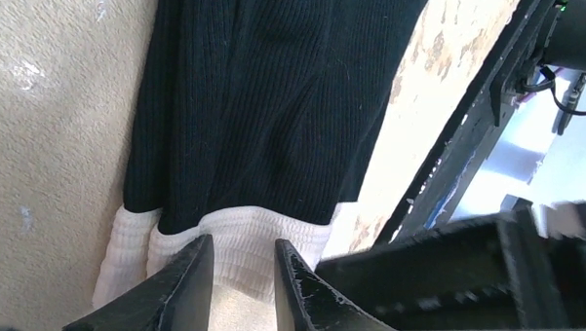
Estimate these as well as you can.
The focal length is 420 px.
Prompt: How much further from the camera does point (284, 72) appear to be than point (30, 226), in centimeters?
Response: 3.7

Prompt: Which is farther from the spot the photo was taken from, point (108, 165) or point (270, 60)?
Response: point (270, 60)

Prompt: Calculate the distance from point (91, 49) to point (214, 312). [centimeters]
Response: 12.7

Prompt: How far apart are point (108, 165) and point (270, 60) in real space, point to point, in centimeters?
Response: 5.9

